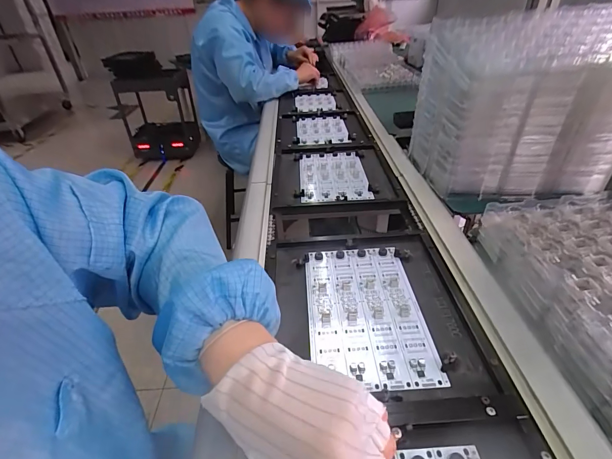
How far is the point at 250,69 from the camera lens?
3.692 ft

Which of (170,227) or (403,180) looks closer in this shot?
(170,227)

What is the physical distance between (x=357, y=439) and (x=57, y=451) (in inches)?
6.89

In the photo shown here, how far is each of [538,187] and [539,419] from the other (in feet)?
1.43

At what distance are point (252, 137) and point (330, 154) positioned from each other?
0.71m

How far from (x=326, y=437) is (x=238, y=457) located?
3.72 inches

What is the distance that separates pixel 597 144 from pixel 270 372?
2.066 ft

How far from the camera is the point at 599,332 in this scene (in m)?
0.30

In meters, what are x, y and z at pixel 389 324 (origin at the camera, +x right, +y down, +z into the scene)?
(0.094, 0.107, 0.384)

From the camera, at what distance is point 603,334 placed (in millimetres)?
297

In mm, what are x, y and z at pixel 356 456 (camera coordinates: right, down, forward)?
(29, 132, 197)

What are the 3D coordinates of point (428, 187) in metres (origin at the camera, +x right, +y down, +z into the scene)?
(0.226, -0.078, 0.628)

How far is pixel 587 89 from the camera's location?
0.50m

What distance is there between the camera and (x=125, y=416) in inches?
10.58

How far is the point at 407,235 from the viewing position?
509 millimetres

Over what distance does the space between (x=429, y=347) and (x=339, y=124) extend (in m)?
0.74

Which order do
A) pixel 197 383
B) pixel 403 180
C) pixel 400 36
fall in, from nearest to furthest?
pixel 197 383, pixel 403 180, pixel 400 36

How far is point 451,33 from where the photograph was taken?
22.32 inches

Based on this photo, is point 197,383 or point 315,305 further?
point 315,305

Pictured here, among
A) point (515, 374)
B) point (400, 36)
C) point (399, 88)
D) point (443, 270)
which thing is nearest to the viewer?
point (515, 374)

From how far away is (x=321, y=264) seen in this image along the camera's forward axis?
18.63 inches

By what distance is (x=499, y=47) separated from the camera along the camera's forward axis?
0.52 metres

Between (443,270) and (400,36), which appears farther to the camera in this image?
(400,36)
